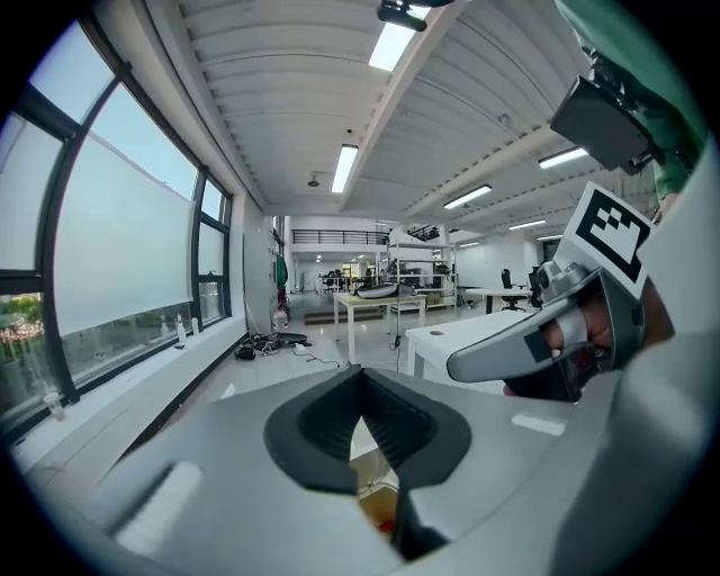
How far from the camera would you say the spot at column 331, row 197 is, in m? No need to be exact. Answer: Approximately 3.72 meters.
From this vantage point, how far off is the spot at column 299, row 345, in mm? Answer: It's roughly 2300 millimeters from the lens.
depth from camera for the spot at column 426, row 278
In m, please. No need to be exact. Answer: I'd estimate 4.62 meters.
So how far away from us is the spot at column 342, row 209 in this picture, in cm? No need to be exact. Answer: The depth is 403 centimeters.
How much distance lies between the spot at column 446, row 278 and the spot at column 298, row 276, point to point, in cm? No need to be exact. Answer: Around 428 centimeters.
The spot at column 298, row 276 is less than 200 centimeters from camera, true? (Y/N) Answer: N
